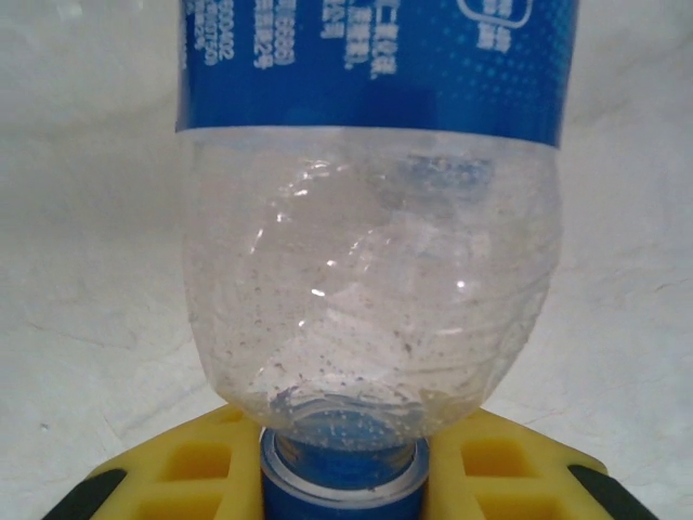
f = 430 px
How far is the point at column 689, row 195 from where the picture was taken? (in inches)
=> 12.9 in
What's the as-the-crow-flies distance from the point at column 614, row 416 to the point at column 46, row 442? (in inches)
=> 14.4 in
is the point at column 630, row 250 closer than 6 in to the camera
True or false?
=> False
